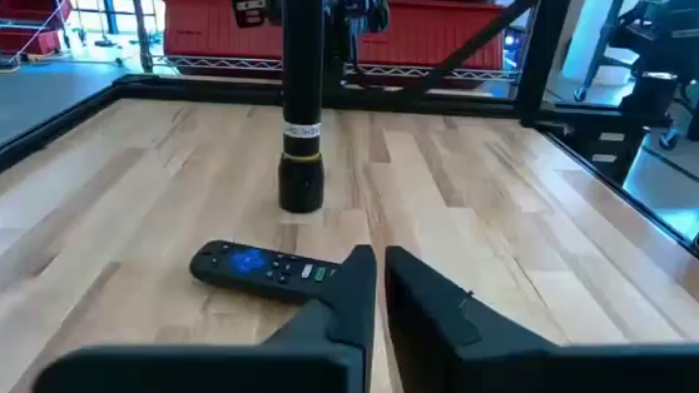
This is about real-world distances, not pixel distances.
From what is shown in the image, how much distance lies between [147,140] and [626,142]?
0.863 meters

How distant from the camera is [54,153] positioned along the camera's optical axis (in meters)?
0.538

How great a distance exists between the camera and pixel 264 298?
0.322 m

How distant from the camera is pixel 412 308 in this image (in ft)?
0.249

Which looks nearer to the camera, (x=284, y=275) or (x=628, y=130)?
(x=284, y=275)

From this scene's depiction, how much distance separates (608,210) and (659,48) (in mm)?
448

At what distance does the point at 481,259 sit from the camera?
39.1 centimetres

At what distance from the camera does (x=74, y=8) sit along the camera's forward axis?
3460 millimetres

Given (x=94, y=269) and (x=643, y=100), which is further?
(x=643, y=100)

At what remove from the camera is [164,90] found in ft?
2.564

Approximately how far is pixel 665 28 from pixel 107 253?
3.028 feet

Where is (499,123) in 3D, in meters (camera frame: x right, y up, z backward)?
(0.288, 0.141, -0.783)

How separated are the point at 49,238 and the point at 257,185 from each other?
0.702 ft

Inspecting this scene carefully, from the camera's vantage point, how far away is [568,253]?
0.410 meters

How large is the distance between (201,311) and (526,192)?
0.414m

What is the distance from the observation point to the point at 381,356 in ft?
0.938

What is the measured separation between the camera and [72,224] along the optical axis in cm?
39.9

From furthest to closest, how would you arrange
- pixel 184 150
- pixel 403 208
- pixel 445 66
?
1. pixel 445 66
2. pixel 184 150
3. pixel 403 208

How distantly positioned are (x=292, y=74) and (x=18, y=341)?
290mm

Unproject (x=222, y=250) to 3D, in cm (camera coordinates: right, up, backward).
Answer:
(-10.8, -4.6, -34.4)

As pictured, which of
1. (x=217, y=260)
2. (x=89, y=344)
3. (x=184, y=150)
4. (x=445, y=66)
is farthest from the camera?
(x=445, y=66)

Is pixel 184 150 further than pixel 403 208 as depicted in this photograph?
Yes

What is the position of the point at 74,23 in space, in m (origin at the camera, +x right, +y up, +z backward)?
(-2.414, 1.524, -3.496)
